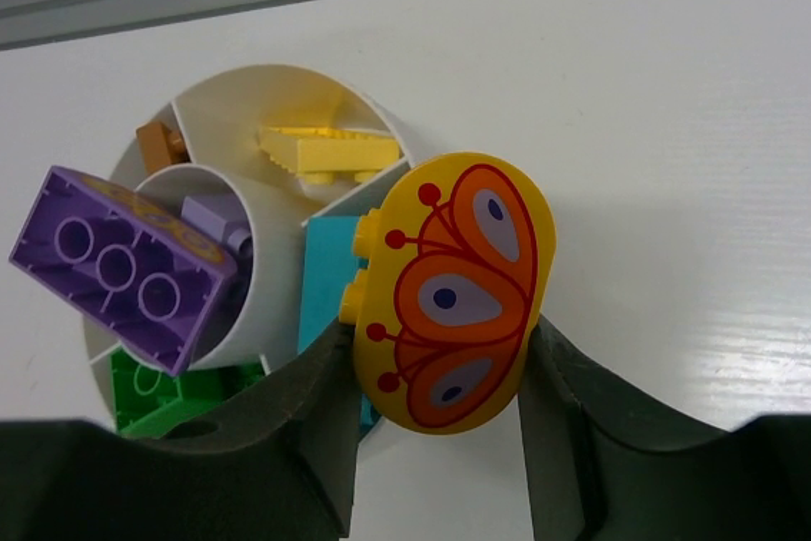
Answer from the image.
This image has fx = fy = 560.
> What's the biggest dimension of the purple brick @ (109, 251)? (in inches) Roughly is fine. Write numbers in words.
three inches
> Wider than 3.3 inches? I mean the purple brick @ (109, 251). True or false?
false
